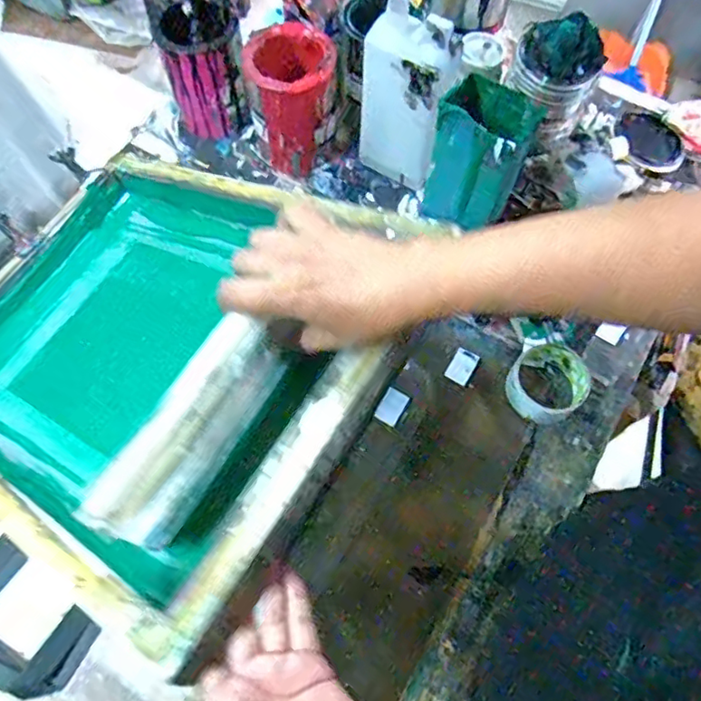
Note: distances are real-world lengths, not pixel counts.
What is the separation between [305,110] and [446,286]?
42.6 cm

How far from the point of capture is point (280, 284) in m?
0.38

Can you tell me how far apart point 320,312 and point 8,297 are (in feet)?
1.55

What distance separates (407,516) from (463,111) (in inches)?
17.10

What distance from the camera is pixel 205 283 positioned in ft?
2.04

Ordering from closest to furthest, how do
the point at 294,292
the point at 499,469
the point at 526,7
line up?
the point at 294,292 < the point at 499,469 < the point at 526,7

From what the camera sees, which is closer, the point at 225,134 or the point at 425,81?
the point at 425,81

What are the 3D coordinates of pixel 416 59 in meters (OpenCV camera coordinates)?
(0.069, -0.304, 0.601)

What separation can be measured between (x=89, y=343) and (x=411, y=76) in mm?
459

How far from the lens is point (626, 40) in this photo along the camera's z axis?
1.74 metres

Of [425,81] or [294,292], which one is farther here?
[425,81]

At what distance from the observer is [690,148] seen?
82.2cm

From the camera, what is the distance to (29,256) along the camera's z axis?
27.06 inches

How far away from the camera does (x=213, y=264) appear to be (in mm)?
630

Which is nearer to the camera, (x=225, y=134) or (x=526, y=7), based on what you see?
(x=225, y=134)

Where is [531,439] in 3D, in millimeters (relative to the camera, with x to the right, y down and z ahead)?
(209, 103, 664)

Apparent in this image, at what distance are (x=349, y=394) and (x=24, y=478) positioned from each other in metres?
0.33

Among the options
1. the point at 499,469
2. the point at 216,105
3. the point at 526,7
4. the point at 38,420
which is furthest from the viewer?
the point at 526,7

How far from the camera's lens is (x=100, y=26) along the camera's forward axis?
71.56 inches

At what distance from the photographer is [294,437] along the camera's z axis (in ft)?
1.42

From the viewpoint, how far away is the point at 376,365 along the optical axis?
44.9 centimetres

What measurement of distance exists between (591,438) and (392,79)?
46.4 cm

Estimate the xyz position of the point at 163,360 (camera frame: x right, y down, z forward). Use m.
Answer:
(-0.194, 0.010, 0.597)
